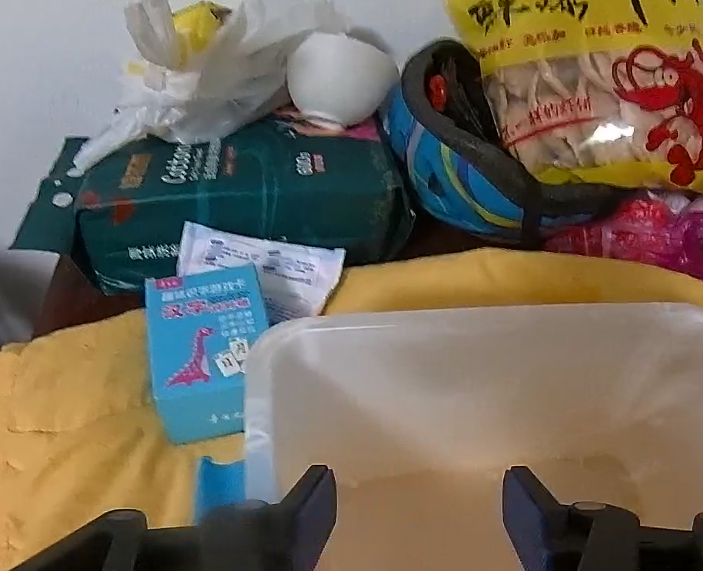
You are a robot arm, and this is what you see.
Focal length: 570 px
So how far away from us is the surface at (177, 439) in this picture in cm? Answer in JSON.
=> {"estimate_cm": 36.5}
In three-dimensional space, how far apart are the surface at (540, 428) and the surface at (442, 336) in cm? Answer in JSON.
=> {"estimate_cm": 12.6}
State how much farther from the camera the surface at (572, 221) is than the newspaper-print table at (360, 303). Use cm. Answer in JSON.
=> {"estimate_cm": null}
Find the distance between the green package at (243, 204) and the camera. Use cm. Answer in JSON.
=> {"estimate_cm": 44.5}
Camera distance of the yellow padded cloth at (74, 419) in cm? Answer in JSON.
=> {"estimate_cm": 34.5}
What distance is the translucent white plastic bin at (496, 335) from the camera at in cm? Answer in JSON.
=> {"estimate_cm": 28.6}
